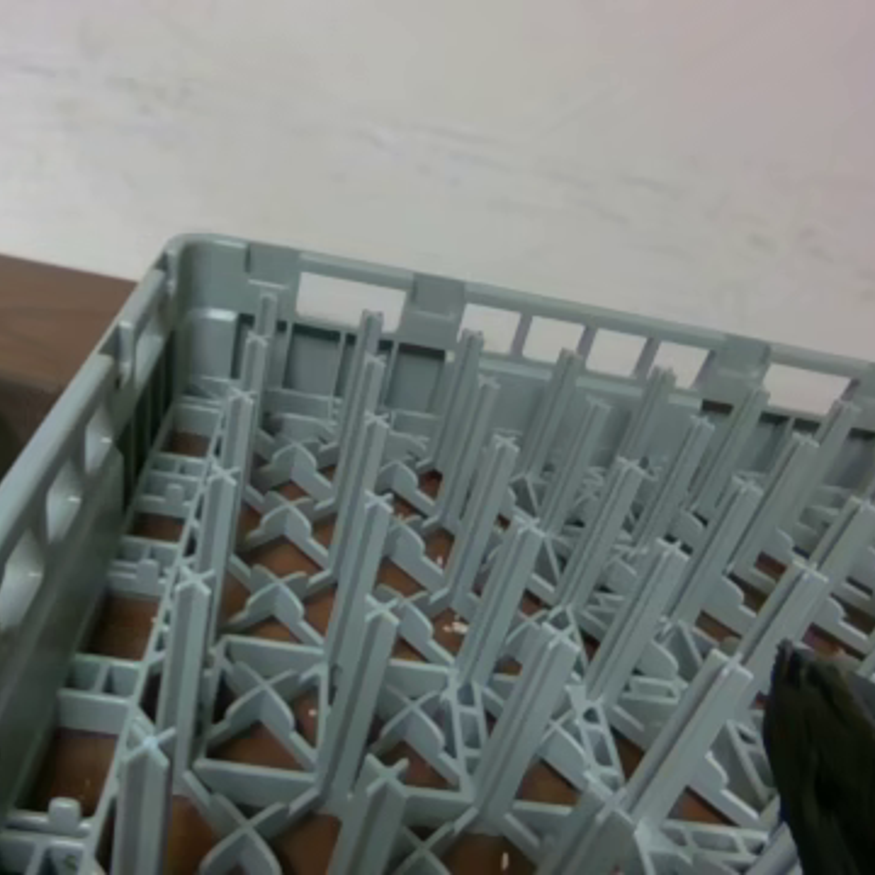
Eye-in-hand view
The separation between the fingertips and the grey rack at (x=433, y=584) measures twenty-seven centimetres.
